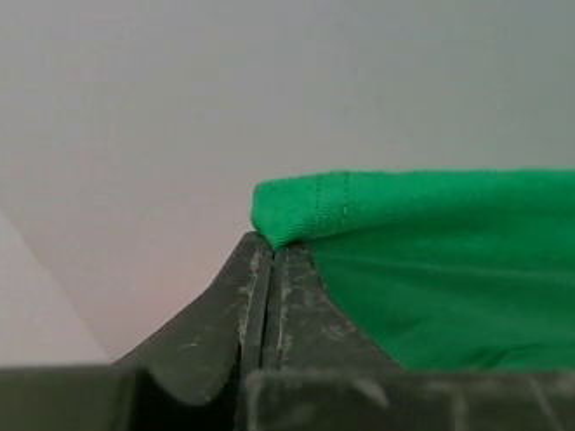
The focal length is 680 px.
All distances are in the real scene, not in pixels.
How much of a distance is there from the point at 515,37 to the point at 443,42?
52 millimetres

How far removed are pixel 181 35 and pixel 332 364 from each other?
45.3 centimetres

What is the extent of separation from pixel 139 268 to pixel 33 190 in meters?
0.126

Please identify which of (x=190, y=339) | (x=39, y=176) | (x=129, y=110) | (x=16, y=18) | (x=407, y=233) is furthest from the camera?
(x=39, y=176)

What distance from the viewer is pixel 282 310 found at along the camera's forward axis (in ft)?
0.335

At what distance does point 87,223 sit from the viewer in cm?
62.6

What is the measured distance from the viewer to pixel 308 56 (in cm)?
50.7

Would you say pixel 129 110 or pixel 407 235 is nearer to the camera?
pixel 407 235

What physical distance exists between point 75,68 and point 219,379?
0.489 meters

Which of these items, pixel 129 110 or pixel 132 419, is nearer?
pixel 132 419

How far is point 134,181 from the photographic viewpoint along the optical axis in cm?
59.3

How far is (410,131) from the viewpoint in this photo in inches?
21.61

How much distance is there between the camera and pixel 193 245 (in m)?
0.641

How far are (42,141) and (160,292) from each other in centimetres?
19.9

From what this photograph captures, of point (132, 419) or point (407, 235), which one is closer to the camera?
point (132, 419)

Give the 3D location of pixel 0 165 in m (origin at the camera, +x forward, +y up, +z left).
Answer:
(0.585, 0.043, 0.245)

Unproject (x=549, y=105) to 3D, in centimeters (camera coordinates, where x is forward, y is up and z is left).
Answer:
(52.8, 8.8, -20.8)

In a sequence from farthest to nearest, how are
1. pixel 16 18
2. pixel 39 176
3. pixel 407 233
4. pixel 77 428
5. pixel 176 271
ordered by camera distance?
1. pixel 176 271
2. pixel 39 176
3. pixel 16 18
4. pixel 407 233
5. pixel 77 428

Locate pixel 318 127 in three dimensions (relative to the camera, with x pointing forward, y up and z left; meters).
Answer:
(0.549, 0.072, -0.026)

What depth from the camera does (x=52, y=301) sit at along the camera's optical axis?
26.78 inches

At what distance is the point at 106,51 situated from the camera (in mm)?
510

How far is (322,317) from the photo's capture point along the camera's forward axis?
9.8cm
